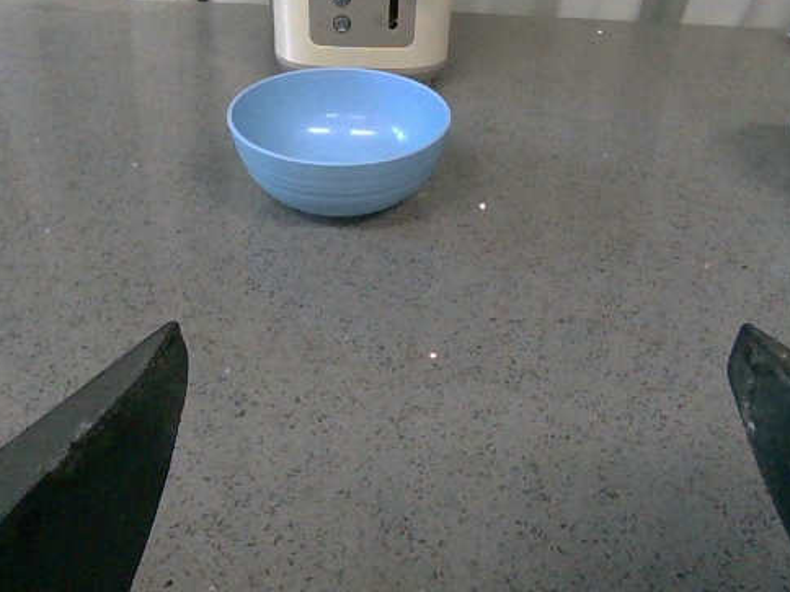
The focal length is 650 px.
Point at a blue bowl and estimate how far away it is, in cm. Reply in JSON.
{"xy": [338, 142], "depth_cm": 46.1}
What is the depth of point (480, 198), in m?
0.433
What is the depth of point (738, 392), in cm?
9.9
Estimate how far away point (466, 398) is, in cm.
29.0
